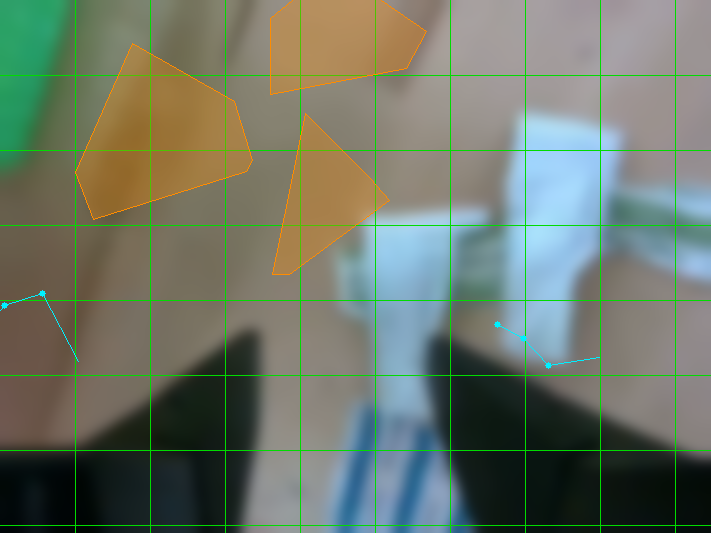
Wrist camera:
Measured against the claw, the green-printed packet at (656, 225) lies right.
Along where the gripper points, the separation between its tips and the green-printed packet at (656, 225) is 17 millimeters.
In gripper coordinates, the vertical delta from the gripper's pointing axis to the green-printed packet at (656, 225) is 26 millimeters up.
